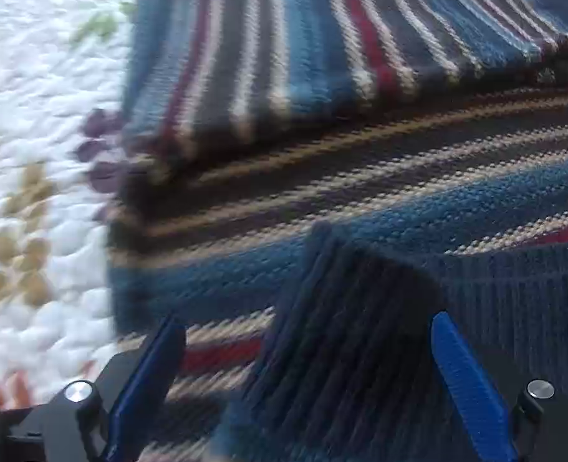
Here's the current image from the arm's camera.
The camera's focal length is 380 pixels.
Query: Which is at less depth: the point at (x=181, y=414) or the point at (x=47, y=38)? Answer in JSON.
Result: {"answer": "point at (x=181, y=414)"}
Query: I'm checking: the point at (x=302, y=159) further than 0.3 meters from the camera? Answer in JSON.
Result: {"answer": false}
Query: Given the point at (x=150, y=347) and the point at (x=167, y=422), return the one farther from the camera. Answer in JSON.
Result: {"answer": "point at (x=167, y=422)"}
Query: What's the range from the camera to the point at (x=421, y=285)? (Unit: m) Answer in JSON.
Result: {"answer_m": 0.154}
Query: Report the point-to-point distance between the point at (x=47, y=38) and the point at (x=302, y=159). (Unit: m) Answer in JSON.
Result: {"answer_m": 0.285}
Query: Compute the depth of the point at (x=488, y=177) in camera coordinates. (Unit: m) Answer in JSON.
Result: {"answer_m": 0.181}
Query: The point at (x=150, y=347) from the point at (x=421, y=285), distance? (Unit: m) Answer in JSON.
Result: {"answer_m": 0.112}
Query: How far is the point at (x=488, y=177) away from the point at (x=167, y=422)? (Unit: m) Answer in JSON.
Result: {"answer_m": 0.194}
